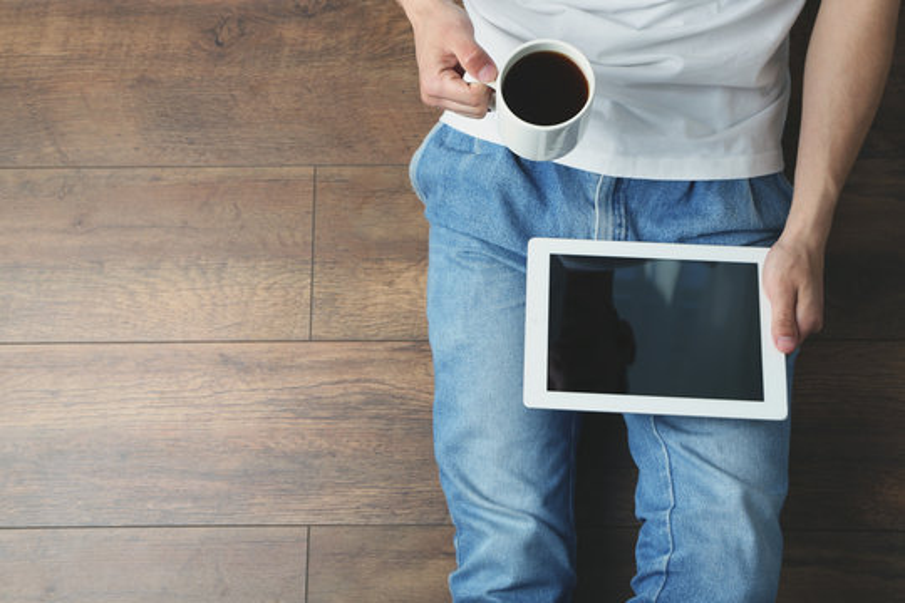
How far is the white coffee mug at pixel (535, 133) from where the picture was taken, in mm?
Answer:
Estimated at 805mm.
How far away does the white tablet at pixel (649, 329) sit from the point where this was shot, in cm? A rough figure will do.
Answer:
Maybe 95cm.
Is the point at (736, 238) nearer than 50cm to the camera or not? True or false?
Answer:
false
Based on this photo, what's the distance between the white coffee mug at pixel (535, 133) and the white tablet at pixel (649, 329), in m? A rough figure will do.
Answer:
About 0.25m.
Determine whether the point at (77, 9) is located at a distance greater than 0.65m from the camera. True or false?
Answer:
true
